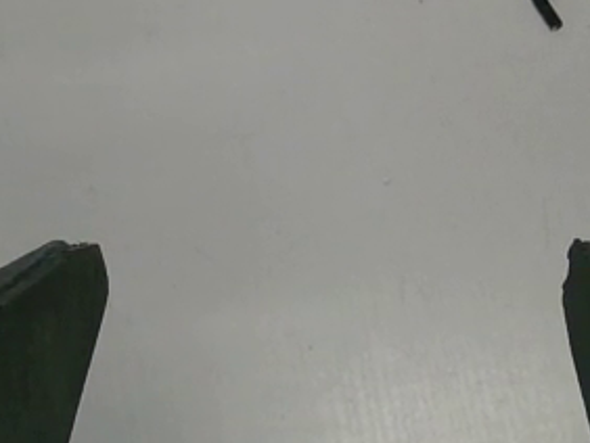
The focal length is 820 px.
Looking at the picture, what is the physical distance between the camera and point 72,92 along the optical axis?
0.371 metres

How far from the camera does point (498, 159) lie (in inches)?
15.26

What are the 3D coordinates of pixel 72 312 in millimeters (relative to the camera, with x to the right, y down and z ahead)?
(-37, 15, 138)

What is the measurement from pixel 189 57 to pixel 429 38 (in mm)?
118

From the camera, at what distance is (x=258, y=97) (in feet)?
1.251

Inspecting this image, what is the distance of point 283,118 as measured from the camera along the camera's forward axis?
380 millimetres

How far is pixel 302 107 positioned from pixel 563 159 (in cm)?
12.9

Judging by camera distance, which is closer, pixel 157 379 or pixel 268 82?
pixel 157 379

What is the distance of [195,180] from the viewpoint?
0.368m

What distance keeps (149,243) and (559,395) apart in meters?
0.192

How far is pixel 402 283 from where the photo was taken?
368 millimetres

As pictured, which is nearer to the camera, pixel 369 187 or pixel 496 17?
pixel 369 187

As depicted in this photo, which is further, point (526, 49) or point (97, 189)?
point (526, 49)

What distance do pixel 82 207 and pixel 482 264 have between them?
0.180 meters

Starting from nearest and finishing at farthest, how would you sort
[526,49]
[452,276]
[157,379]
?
[157,379], [452,276], [526,49]

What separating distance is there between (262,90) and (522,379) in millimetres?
175

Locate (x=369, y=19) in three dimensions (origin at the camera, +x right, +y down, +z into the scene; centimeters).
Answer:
(3.7, -10.0, 39.8)

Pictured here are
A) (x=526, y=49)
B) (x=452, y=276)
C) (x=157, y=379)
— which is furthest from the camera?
(x=526, y=49)

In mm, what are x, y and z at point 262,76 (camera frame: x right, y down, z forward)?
(-15, -69, 384)

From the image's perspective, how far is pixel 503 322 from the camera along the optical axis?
1.210ft

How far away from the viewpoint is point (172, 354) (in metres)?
0.349

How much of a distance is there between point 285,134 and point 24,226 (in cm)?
12.1

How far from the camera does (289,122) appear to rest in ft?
1.247
